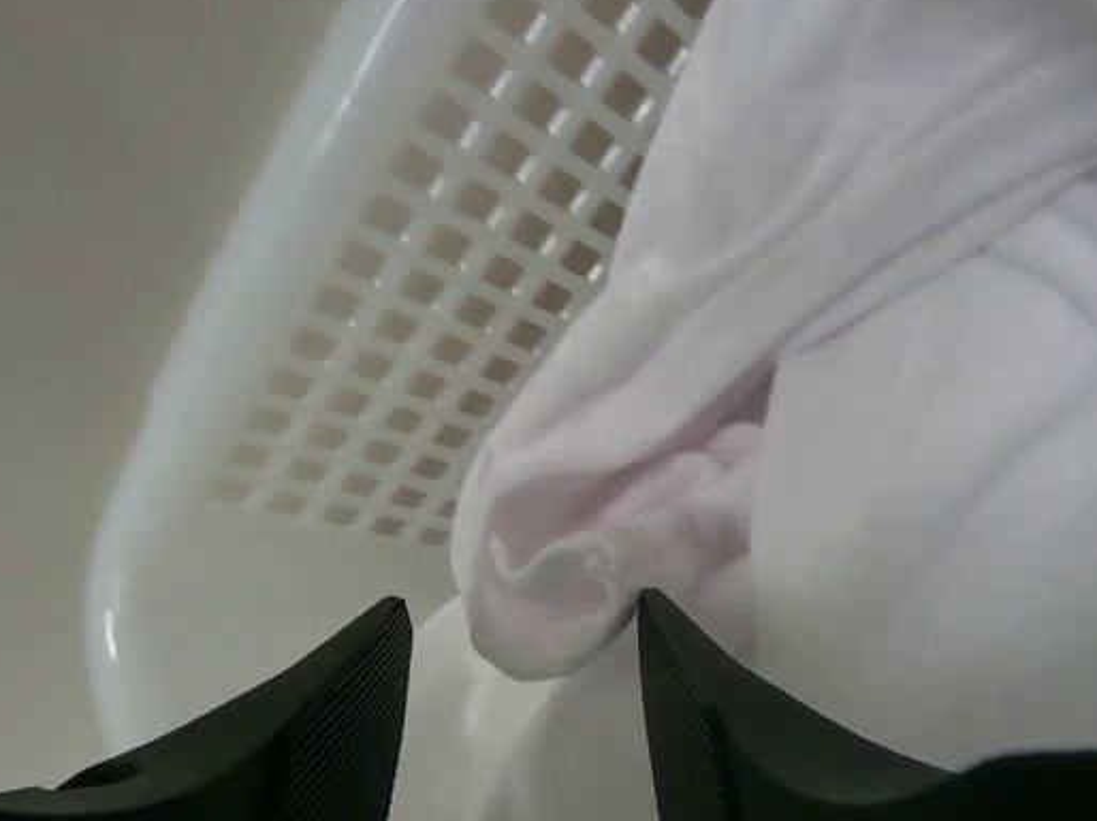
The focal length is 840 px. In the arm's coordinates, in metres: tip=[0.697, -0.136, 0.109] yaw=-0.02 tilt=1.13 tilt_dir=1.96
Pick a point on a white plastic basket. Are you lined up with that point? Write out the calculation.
White plastic basket: at (421, 239)
Spot straight below the gripper: (573, 611)
Error right in the image ≈ -0.012 m
Error up in the image ≈ 0.069 m
Image right, in the arm's axes = (cos(yaw), sin(yaw)) = (cos(-0.02), sin(-0.02)) = (1.000, -0.020)
Image up, in the arm's axes = (-sin(yaw), cos(yaw)) = (0.020, 1.000)
Move = error right × image right + error up × image up = -0.012 × (1.000, -0.020) + 0.069 × (0.020, 1.000) = (-0.011, 0.069) m
Target = tip + move = (0.697, -0.136) + (-0.011, 0.069) = (0.686, -0.067) m
Distance to move = √((-0.011)² + 0.069²) = 0.070 m
Lined up (within 0.02 m)? 0.070 ≥ 0.02, so no
